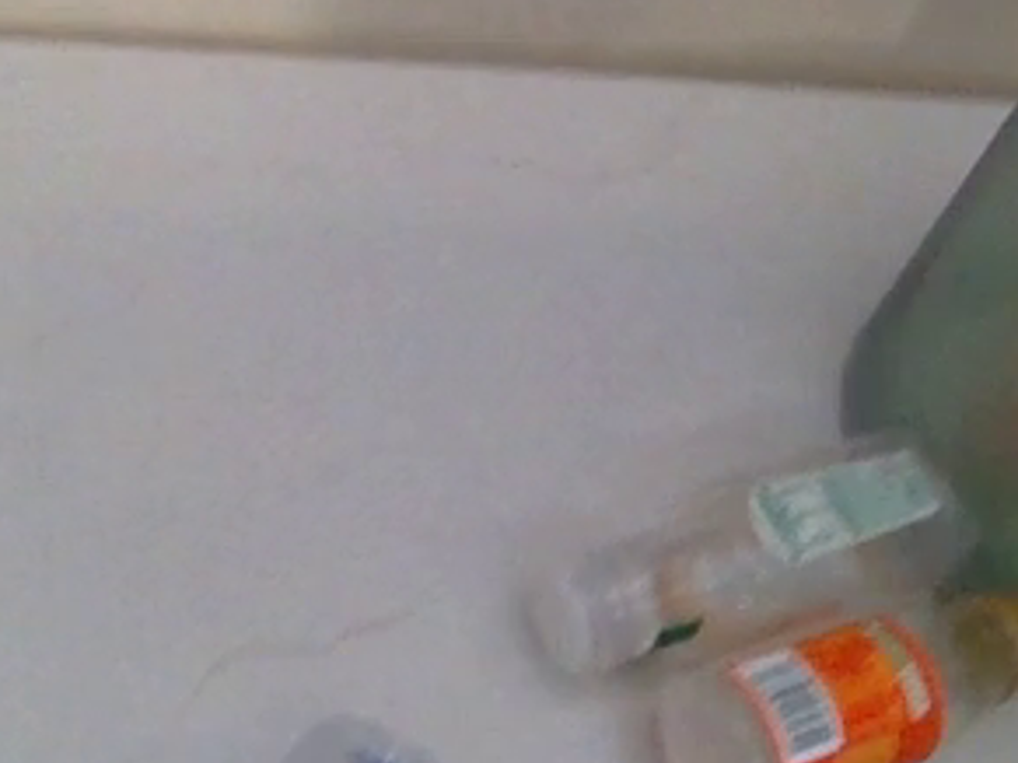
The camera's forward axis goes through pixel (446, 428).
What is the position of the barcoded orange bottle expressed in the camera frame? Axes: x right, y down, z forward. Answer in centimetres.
11.1, 9.4, 43.2

